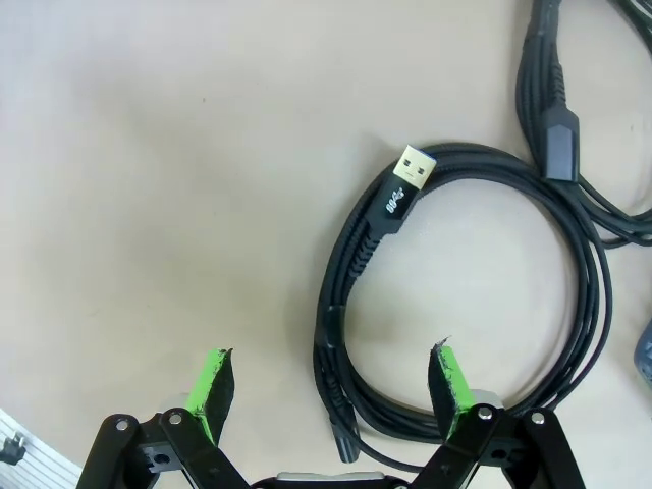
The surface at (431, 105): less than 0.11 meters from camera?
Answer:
no
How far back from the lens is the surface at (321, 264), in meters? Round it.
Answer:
~0.17 meters
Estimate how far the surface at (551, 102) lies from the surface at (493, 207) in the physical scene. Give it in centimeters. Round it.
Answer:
~6 centimeters
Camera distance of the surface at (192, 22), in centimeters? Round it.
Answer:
~14 centimeters
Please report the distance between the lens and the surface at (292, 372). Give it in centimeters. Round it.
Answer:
~18 centimeters
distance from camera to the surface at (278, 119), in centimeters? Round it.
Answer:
~15 centimeters
